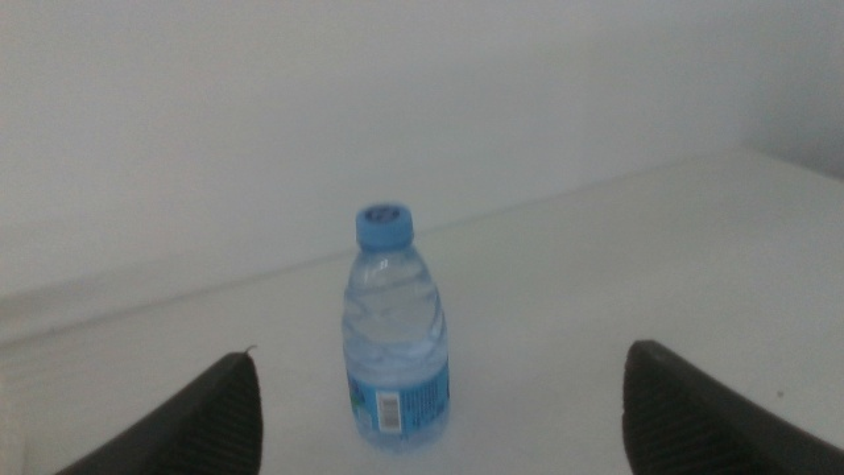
<question>What's the approach distance from the fingertips to the bottle located at (412, 384)?
A) 21.0 cm
B) 4.9 cm
C) 10.2 cm</question>
<answer>A</answer>
<question>How far does the bottle located at (412, 384) sit to either side of the jaws? In cm, please.</question>
<answer>Left: 1.0 cm.</answer>
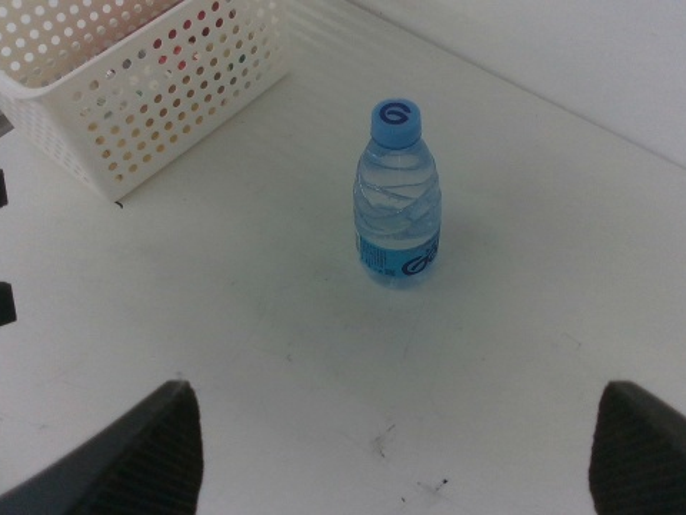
<question>What's the approach distance from the fingertips to the bottle located at (398, 190)?
A) 32.7 cm
B) 52.9 cm
C) 12.5 cm
D) 20.2 cm</question>
<answer>A</answer>
<question>How far does the bottle located at (398, 190) sit to either side of the jaws? In cm, please.</question>
<answer>Right: 1.7 cm.</answer>
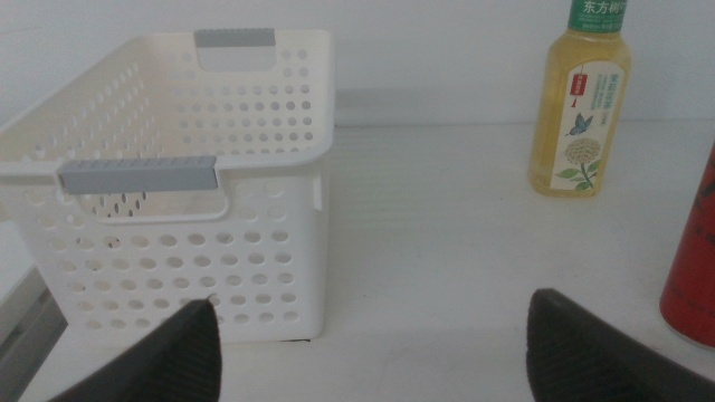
<question>What's the approach distance from the fingertips to the red can located at (688, 292)?
A) 17.5 cm
B) 6.8 cm
C) 28.1 cm
D) 11.0 cm</question>
<answer>A</answer>
<question>How far does the bottle located at (589, 54) sit to either side of the jaws?
A) right: 18.1 cm
B) left: 18.1 cm</question>
<answer>A</answer>
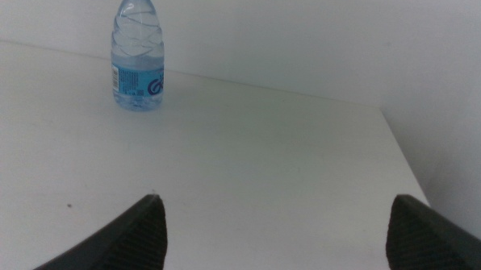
<question>What's the approach distance from the fingertips to the bottle located at (137, 43)?
A) 36.5 cm
B) 23.2 cm
C) 57.4 cm
D) 14.8 cm</question>
<answer>A</answer>
<question>How far does the blue label located at (135, 83) sit to either side of the jaws?
A) right: 17.0 cm
B) left: 17.0 cm</question>
<answer>B</answer>
